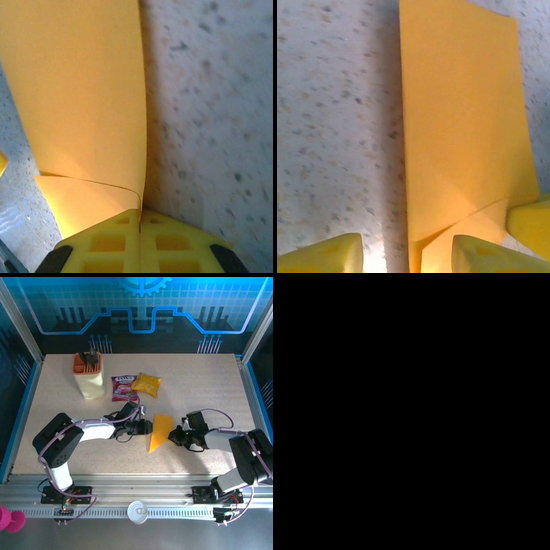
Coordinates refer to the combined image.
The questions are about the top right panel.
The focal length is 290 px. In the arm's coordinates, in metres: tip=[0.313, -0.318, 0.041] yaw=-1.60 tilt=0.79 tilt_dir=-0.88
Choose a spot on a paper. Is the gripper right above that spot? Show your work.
Paper: at (463, 113)
Going straight down, the gripper lands at: (362, 229)
Gap right in the image: about 0.053 m
Gap up in the image: about 0.049 m
Image right, in the arm's axes = (cos(yaw), sin(yaw)) = (cos(-1.60), sin(-1.60)) = (-0.029, -1.000)
Image up, in the arm's axes = (-sin(yaw), cos(yaw)) = (1.000, -0.029)
Move = gap right * image right + gap up * image up = 0.053 * (-0.029, -1.000) + 0.049 * (1.000, -0.029) = (0.047, -0.054) m
New position = tip + move = (0.313, -0.318) + (0.047, -0.054) = (0.360, -0.372) m
Distance to move = sqrt(0.047^2 + (-0.054)^2) = 0.072 m
Lined up (within 0.02 m)? 0.072 >= 0.02, so no
